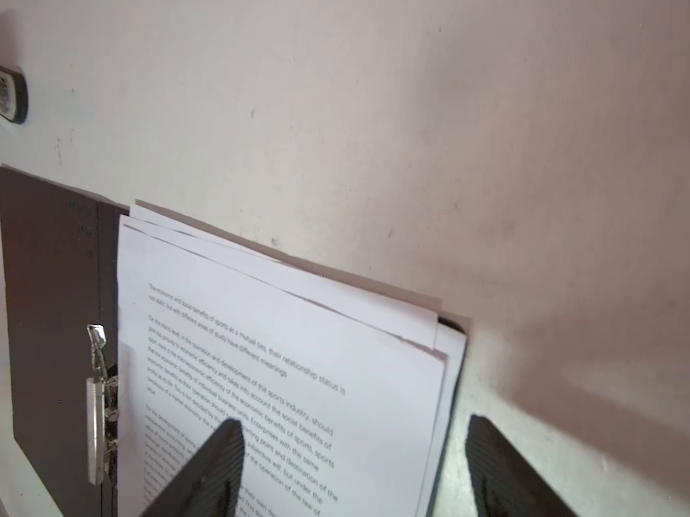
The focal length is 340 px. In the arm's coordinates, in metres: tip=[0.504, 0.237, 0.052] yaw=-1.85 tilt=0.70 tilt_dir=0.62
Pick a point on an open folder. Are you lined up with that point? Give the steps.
Open folder: at (48, 310)
Going straight down, the gripper lands at: (399, 386)
Offset right in the picture ≈ -0.361 m
Offset up in the picture ≈ -0.019 m (as if seen from straight overhead; perspective puts the point's pixel above the landing spot)
Picture right, in the arm's axes = (cos(yaw), sin(yaw)) = (cos(-1.85), sin(-1.85)) = (-0.276, -0.961)
Picture up, in the arm's axes = (-sin(yaw), cos(yaw)) = (0.961, -0.276)
Move = offset right × picture right + offset up × picture up = -0.361 × (-0.276, -0.961) + (-0.019) × (0.961, -0.276) = (0.081, 0.352) m
Target = tip + move = (0.504, 0.237) + (0.081, 0.352) = (0.585, 0.589) m
Length of the move = √(0.081² + 0.352²) = 0.361 m
Lined up (within 0.02 m)? 0.361 ≥ 0.02, so no
